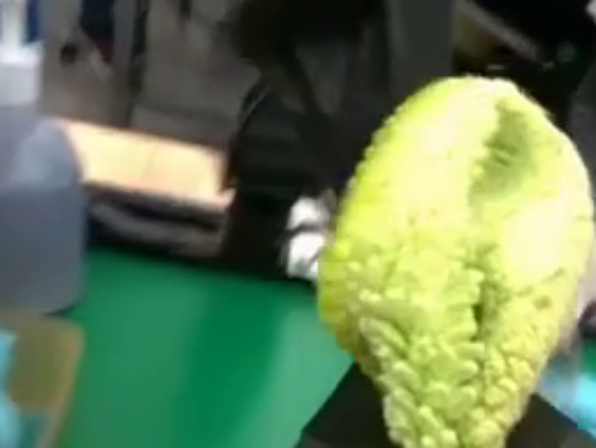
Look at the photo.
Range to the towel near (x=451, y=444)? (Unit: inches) 2.8
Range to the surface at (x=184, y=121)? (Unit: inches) 89.5
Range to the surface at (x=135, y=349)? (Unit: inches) 23.1
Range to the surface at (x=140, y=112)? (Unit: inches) 89.1
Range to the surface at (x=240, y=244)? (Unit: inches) 26.1
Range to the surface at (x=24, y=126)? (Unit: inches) 20.9
